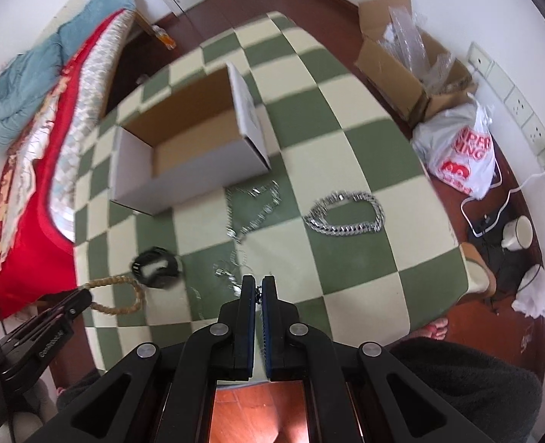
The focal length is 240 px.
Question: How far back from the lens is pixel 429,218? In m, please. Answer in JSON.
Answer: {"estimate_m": 0.19}

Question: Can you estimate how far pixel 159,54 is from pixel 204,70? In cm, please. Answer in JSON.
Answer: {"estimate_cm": 144}

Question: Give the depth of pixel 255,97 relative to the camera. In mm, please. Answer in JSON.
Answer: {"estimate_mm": 282}

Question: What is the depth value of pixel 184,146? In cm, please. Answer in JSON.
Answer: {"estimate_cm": 30}

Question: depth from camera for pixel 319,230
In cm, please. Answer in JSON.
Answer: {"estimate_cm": 22}

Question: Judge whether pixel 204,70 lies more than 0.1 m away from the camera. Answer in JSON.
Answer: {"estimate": true}

